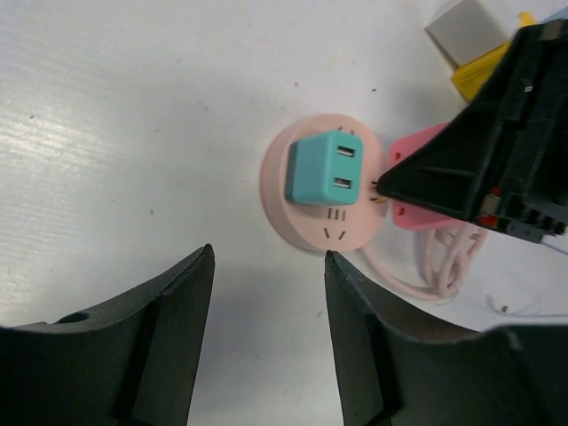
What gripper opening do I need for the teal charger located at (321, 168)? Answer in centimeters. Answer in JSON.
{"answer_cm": 4.8}

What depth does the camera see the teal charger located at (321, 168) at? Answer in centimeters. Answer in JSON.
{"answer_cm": 19.5}

